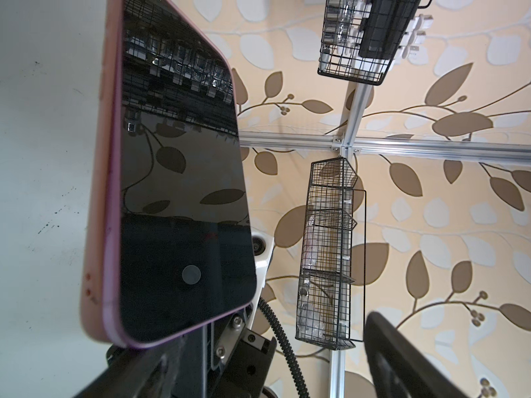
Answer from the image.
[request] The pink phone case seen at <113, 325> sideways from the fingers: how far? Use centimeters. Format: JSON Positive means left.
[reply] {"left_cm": 4.6}
